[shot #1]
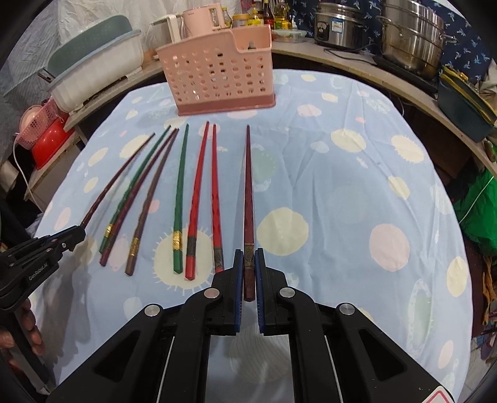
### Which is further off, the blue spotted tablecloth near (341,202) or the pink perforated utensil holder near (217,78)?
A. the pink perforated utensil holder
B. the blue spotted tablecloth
A

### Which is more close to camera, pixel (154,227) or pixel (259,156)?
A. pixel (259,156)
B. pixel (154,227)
B

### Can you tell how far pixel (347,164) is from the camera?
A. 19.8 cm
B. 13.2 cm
A

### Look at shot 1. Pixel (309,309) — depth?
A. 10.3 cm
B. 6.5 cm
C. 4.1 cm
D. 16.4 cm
B

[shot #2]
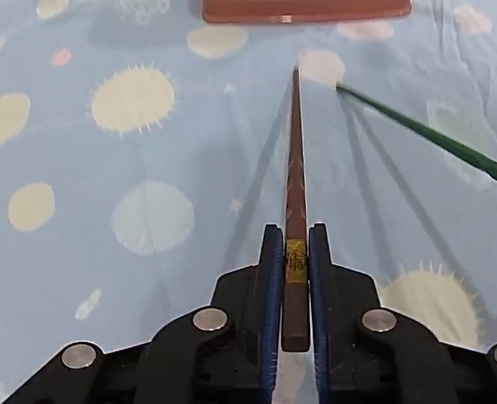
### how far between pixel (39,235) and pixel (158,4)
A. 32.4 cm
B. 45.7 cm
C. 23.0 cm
C

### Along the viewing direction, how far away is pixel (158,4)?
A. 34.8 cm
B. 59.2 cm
A

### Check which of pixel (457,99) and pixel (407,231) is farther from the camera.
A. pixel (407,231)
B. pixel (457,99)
B

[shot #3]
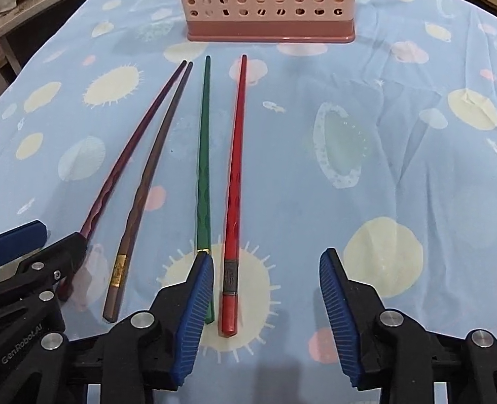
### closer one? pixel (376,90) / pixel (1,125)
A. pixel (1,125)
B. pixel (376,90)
B

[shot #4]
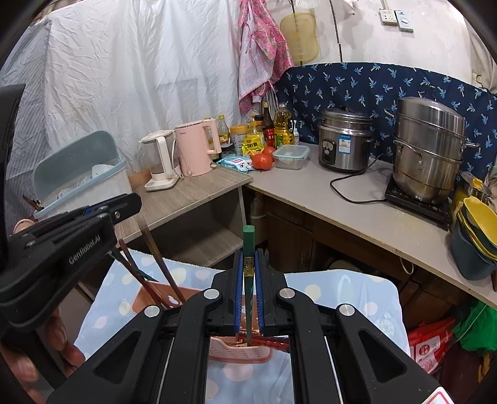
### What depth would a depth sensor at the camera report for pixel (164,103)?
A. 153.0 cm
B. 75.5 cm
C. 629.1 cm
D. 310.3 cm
B

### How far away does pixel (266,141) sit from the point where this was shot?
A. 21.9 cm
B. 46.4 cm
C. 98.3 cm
C

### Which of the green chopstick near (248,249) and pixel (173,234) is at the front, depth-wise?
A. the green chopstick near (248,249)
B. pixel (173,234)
A

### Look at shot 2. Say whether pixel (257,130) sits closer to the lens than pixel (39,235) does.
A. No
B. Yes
A

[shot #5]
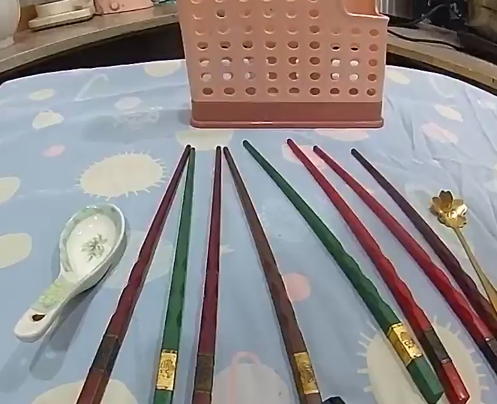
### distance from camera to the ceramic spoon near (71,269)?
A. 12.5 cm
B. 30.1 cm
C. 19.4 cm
C

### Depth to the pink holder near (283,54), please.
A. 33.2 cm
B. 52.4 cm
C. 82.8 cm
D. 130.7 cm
A

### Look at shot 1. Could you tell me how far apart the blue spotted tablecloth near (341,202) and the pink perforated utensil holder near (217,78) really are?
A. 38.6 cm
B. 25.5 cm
B

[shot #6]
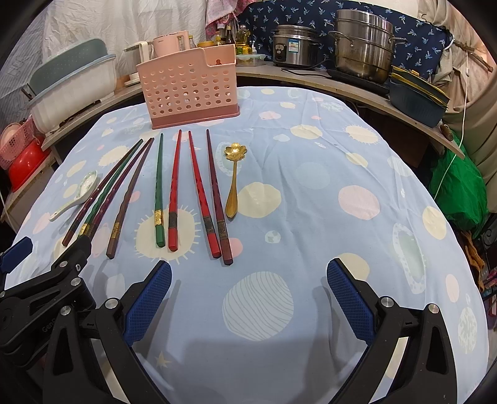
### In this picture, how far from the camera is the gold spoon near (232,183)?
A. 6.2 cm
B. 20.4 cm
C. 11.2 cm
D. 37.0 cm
B

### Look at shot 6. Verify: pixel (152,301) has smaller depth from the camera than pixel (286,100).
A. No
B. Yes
B

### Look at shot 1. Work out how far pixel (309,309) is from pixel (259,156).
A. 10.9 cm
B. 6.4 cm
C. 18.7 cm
C

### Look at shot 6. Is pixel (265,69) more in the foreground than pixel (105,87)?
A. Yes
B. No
B

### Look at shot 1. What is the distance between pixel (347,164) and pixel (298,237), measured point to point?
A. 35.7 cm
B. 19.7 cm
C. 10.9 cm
C

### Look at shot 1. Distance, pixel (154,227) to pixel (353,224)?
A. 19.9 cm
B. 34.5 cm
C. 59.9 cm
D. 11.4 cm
A

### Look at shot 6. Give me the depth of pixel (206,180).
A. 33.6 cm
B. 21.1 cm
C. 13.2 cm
B

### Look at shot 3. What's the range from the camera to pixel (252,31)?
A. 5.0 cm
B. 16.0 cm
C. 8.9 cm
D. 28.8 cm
D

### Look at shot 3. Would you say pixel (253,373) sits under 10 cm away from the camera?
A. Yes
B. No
B

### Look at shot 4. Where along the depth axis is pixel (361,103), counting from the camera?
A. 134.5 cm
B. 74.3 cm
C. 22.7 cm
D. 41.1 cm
B

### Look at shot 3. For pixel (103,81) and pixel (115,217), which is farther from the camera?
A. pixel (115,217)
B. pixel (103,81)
B

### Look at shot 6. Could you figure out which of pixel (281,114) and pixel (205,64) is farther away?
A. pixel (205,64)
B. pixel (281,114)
B

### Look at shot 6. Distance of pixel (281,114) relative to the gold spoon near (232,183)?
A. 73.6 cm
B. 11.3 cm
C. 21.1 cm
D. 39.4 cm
C

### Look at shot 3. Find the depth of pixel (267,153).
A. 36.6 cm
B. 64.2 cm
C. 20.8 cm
C

